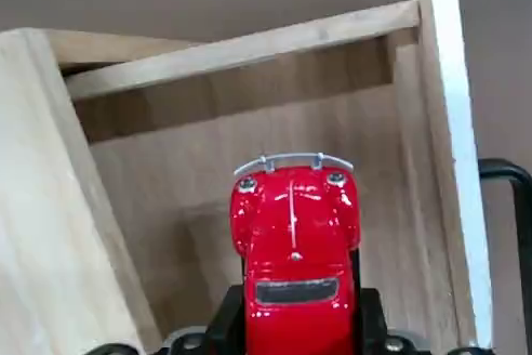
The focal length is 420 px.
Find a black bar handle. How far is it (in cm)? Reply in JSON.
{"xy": [493, 168], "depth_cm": 18.9}
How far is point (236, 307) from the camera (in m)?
0.131
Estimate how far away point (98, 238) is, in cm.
14.3
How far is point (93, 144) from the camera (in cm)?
20.7
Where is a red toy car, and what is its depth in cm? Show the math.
Location: (294, 214)
Edge pixels: (244, 293), (355, 287)
Size in pixels = √((355 - 244)² + (293 - 287)²) = 111 px
Actual size ≈ 3.4 cm
Distance = focal length × actual size / size in pixels = 420 × 3.4 / 111 = 12.9 cm
